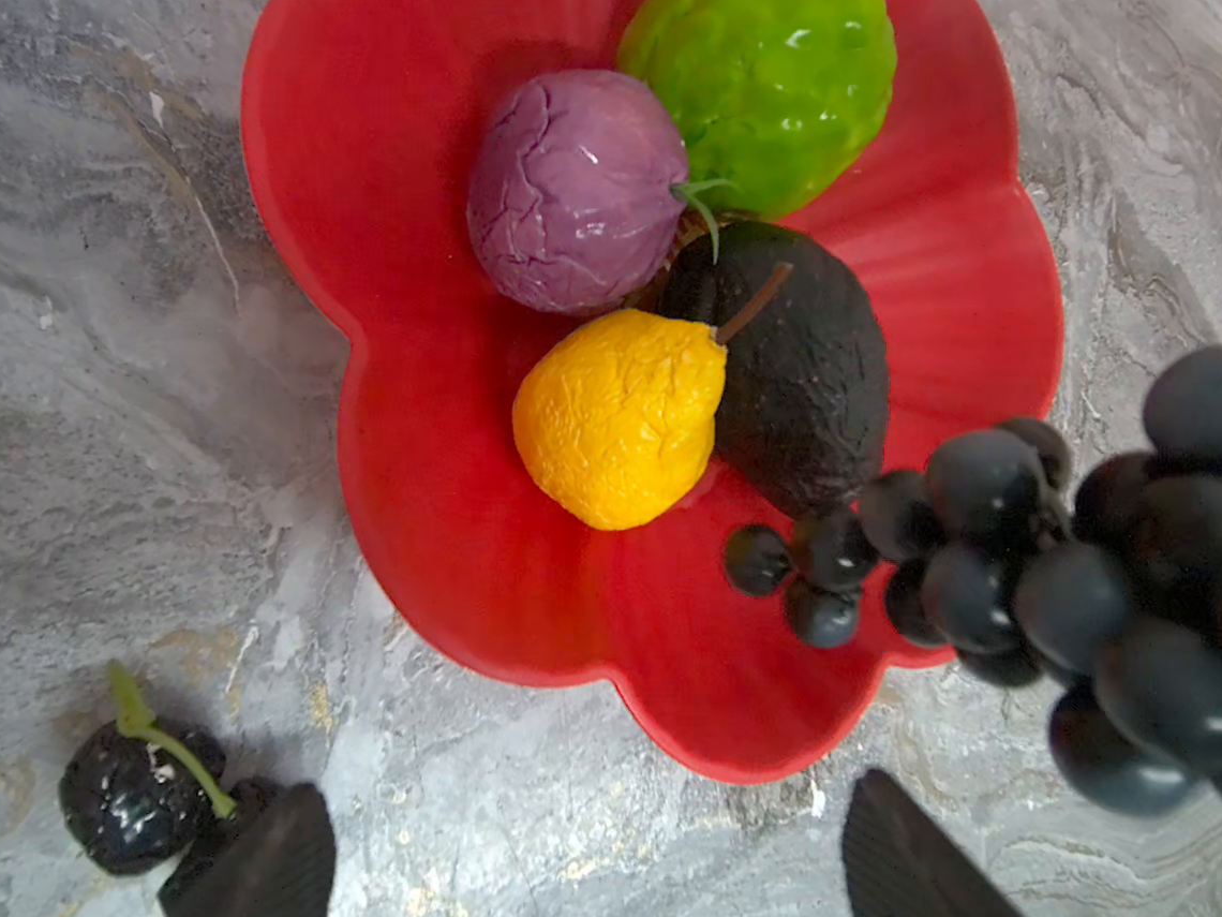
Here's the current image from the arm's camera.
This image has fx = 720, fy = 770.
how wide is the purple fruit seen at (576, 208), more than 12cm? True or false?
false

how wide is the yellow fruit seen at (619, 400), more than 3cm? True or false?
true

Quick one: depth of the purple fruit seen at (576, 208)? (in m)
0.167m

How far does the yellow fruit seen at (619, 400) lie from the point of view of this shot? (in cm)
17.1cm

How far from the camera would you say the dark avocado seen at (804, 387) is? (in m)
0.191m

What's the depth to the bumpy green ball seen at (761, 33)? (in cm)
18.0cm

